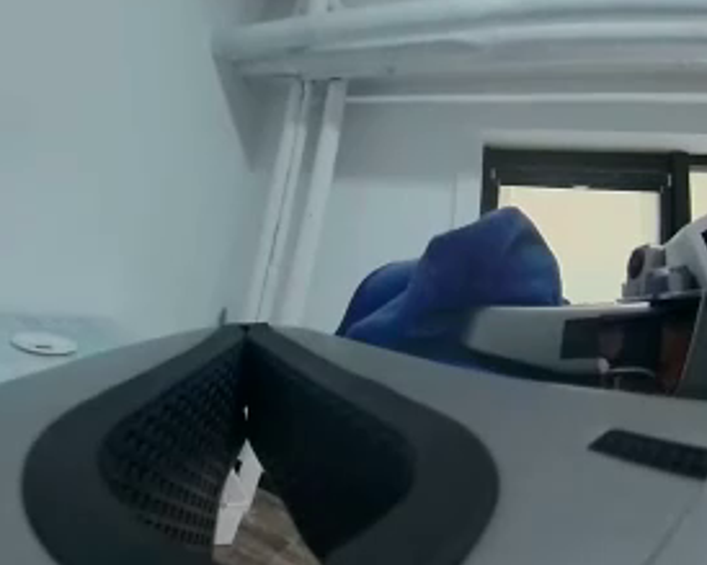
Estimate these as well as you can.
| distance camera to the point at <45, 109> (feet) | 2.7 |
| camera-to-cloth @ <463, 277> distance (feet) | 0.7 |
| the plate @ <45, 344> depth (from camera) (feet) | 2.8 |
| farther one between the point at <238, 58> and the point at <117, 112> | point at <238, 58> |
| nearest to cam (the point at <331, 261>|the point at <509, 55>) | point at <509, 55> |
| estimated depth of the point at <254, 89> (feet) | 5.9 |
